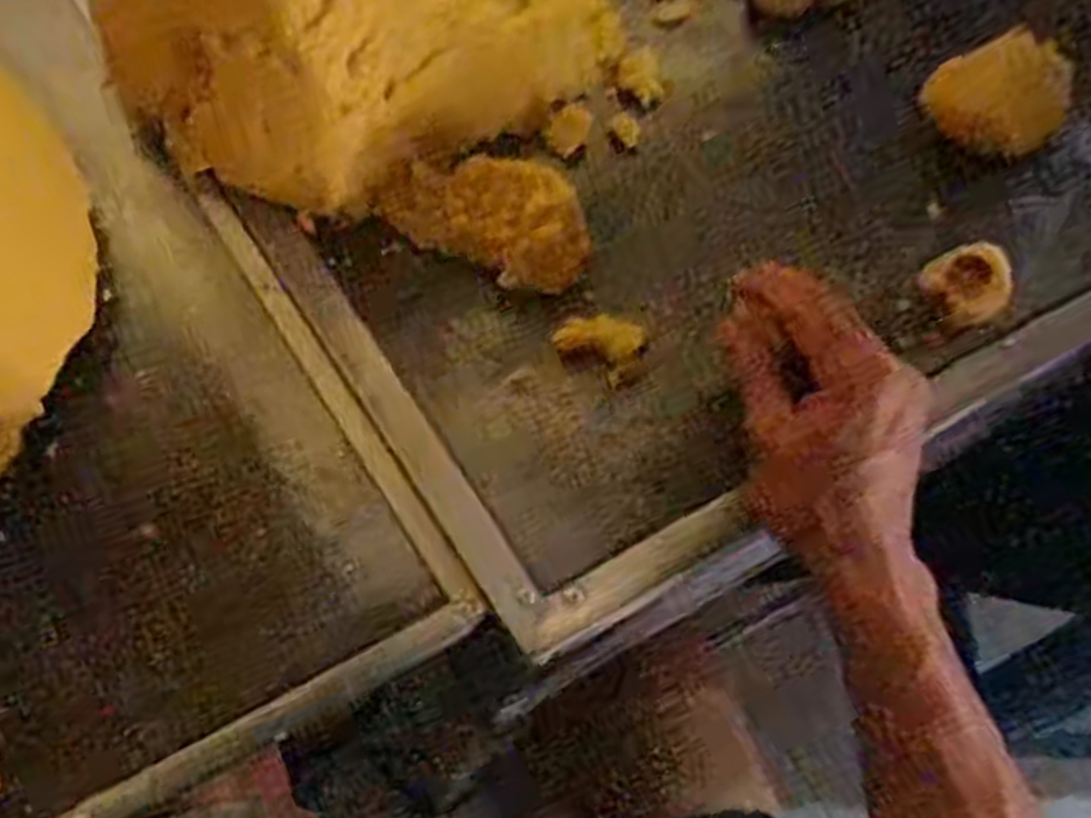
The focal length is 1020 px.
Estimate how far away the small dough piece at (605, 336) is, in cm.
51.0
